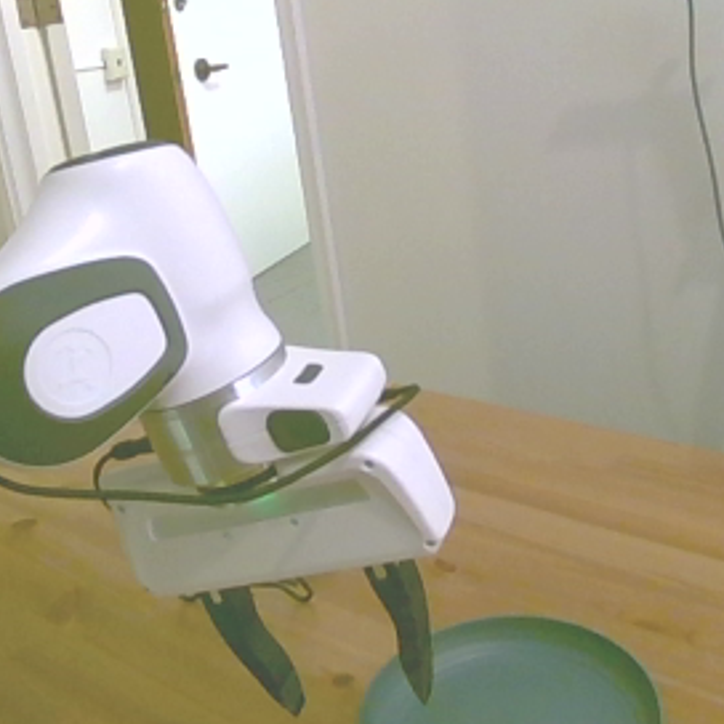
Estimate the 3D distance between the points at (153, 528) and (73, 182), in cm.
21.7
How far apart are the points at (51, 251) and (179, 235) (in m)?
0.06
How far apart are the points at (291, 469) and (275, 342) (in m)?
0.07
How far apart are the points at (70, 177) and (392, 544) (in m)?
0.25
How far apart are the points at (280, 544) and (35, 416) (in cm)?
17.6
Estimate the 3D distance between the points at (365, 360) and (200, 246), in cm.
10.9
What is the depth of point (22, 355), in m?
0.45
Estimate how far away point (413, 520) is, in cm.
53.6
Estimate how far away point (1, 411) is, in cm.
45.0
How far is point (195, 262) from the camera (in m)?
0.52
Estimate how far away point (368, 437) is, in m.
0.53
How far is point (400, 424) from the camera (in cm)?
54.7
